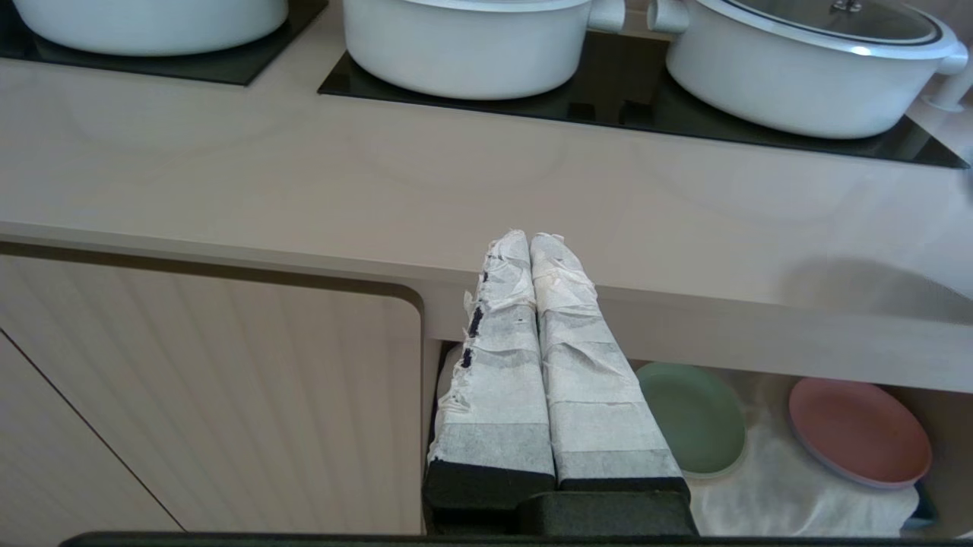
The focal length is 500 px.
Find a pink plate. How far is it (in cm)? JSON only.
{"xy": [860, 428], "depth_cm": 80.8}
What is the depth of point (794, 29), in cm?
54.4
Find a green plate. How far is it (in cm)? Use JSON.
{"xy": [695, 418], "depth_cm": 80.5}
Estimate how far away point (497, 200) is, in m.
0.463
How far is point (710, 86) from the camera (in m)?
0.641
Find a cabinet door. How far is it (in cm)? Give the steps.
Pixel: (204, 395)
Endpoints: (58, 388), (418, 424)
Apparent size = sqrt((418 - 58)^2 + (424 - 388)^2) = 362 px
Physical size: about 38.2 cm
Distance from the camera = focal length * physical size / apparent size = 500 * 38.2 / 362 = 52.8 cm
